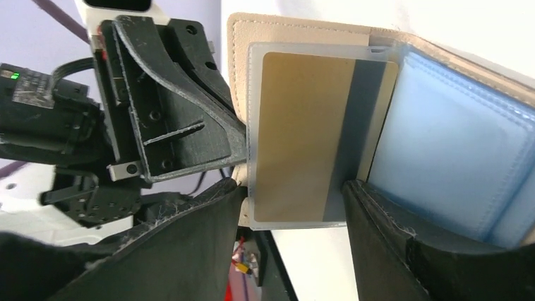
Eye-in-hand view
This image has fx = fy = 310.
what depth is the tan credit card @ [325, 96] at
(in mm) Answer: 117 millimeters
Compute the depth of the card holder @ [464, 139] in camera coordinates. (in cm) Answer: 10 centimeters
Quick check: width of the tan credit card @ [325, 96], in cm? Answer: 5 centimeters
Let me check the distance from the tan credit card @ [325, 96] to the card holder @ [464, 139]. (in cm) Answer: 5 centimeters
